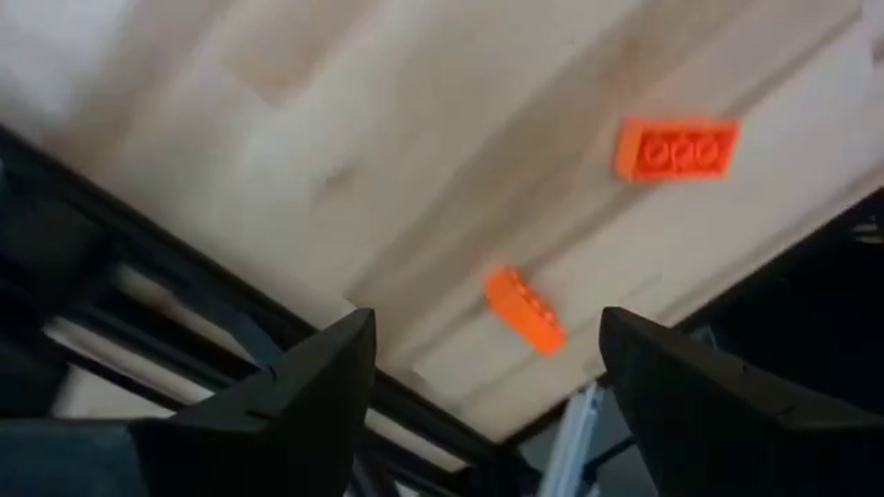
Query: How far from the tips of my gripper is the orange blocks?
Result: About 195 millimeters.
